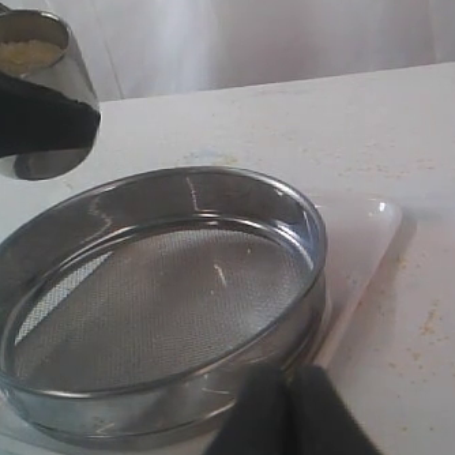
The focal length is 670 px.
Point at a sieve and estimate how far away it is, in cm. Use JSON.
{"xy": [121, 318], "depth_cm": 42.4}
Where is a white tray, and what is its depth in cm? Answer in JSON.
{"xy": [361, 222], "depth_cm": 46.8}
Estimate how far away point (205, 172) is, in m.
0.453
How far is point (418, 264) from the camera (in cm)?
42.1
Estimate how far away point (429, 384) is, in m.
0.338
